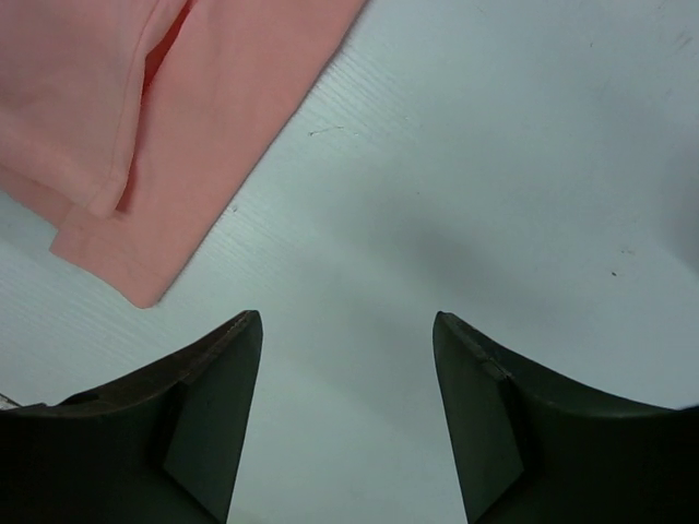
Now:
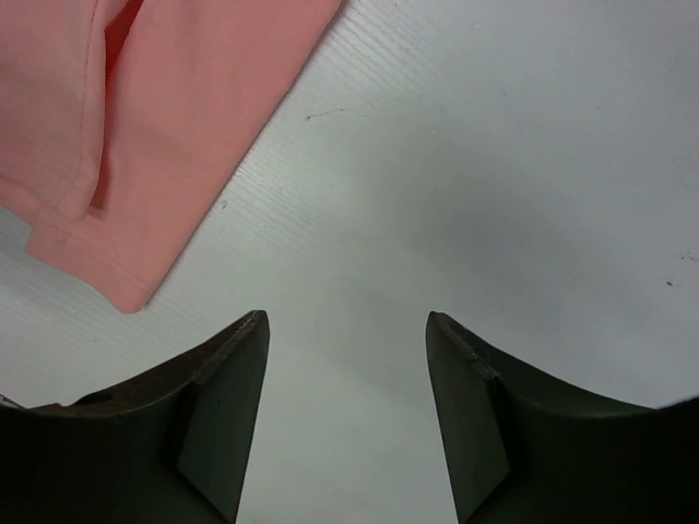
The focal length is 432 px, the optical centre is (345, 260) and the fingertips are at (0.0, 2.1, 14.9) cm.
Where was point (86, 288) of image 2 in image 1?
[103, 286]
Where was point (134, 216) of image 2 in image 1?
[155, 218]
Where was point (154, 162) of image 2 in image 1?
[176, 169]
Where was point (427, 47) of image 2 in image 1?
[409, 78]
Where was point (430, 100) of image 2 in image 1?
[412, 121]
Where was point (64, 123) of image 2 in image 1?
[101, 134]
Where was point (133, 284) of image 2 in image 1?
[149, 281]
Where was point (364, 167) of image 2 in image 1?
[357, 176]
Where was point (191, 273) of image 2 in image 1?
[202, 271]
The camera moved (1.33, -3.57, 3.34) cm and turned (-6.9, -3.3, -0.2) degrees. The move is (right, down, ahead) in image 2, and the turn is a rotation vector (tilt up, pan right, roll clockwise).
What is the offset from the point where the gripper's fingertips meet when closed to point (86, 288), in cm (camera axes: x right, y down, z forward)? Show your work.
In image 1: (103, 286)
Lens distortion: small
With the camera's turn undone = (103, 286) rotated by (6.9, 3.3, 0.2) degrees = (135, 233)
Disparity in y = 233 - 288 = -55 px
Pixels from centre = 233 - 260 = -27 px
Depth = (focal length * move down - pixels from centre * move ahead) / disparity = (432 * (-3.57) - (-27) * 3.34) / (-55) = (-1542.24 - (-90.18)) / (-55) = -1452.06 / (-55) = 26.4 cm
Right of the camera ~ -16.0 cm
Down from the camera ~ 1.7 cm
From the fingertips = (right, down, depth) - fingertips = (-16.0, 1.7, 26.4) - (0.0, 2.1, 14.9) = (-16.0, -0.4, 11.5) cm
Between the fingers? no
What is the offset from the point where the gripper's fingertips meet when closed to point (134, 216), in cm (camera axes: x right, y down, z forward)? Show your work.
In image 1: (155, 218)
Lens distortion: small
With the camera's turn undone = (155, 218) rotated by (6.9, 3.3, 0.2) degrees = (181, 166)
Disparity in y = 166 - 216 = -50 px
Pixels from centre = 166 - 260 = -94 px
Depth = (focal length * move down - pixels from centre * move ahead) / disparity = (432 * (-3.57) - (-94) * 3.34) / (-50) = (-1542.24 - (-313.96)) / (-50) = -1228.28 / (-50) = 24.6 cm
Right of the camera = (x - centre x) * depth / focal length = (134 - 345) * 24.6 / 432 = -12.0 cm
Down from the camera = (y - centre y) * depth / focal length = (216 - 260) * 24.6 / 432 = -2.5 cm
From the fingertips = (right, down, depth) - fingertips = (-12.0, -2.5, 24.6) - (0.0, 2.1, 14.9) = (-12.0, -4.6, 9.7) cm
Between the fingers? no
